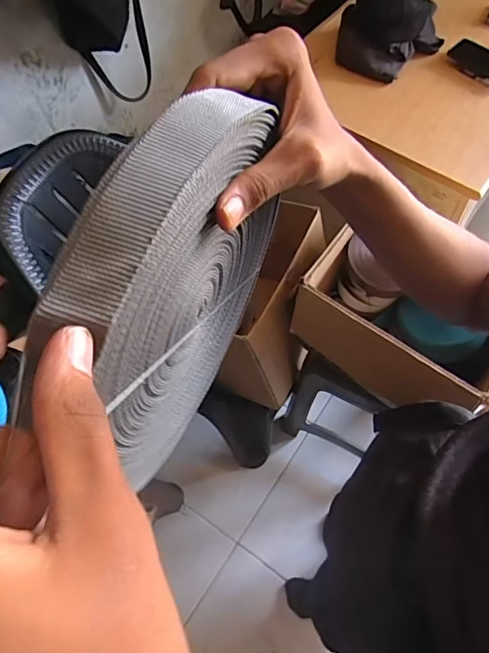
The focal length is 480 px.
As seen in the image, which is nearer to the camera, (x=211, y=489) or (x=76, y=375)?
(x=76, y=375)

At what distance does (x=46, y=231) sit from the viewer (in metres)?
1.122

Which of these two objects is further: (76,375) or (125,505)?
(76,375)

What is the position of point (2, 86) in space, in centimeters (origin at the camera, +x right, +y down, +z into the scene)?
(-58.8, -59.6, 123.6)

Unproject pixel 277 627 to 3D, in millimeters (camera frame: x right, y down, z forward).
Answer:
(95, 777, 1262)

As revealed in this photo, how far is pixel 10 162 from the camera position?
4.387ft

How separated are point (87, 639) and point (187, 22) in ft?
5.752

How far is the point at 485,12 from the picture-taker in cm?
118.8

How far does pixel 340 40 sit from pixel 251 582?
138.5 centimetres

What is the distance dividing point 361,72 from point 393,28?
0.109 m

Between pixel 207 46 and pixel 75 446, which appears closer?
pixel 75 446

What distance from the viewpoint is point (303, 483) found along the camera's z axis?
1.385m

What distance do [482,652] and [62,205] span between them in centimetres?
114.4

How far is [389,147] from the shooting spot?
0.985 m

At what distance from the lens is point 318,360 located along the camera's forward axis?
3.423 ft

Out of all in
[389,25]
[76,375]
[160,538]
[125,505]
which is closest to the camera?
[125,505]

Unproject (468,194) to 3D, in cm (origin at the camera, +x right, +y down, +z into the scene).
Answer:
(47.9, -28.1, 95.8)

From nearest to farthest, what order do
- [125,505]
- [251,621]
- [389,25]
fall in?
[125,505], [389,25], [251,621]

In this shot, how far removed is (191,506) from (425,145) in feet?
3.710

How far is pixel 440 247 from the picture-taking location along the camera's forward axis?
357mm

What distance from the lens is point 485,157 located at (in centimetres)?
94.7

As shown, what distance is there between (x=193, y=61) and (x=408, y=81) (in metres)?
0.822

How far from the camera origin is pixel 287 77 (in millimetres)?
233
